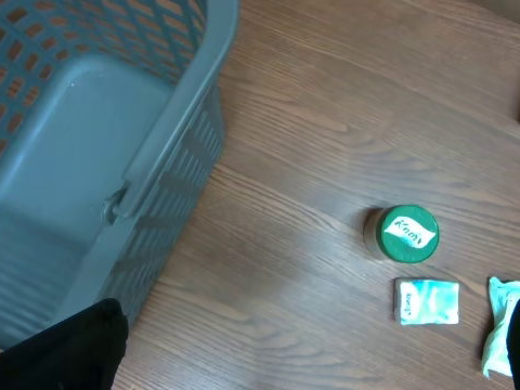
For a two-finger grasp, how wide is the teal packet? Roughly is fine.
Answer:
Something like 5 cm.
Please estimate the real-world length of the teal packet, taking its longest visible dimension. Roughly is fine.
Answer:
It measures roughly 8 cm.
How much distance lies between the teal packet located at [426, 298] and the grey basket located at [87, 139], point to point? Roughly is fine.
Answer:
About 47 cm.
